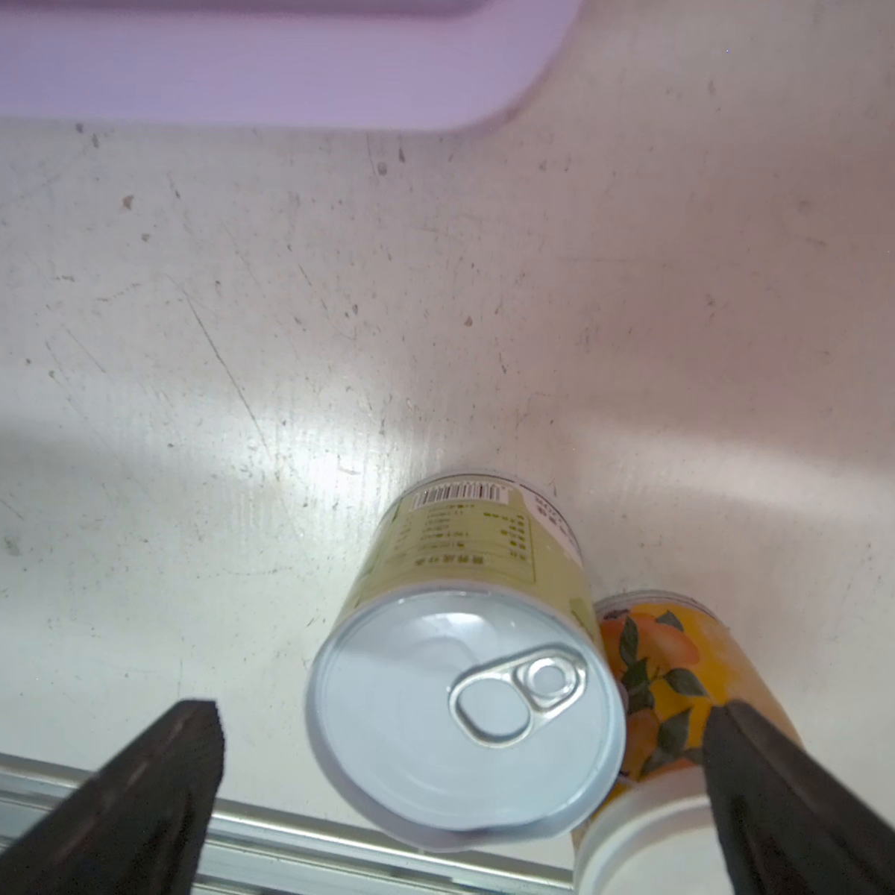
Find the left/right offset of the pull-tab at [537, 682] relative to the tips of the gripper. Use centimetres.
Right: 1.4 centimeters

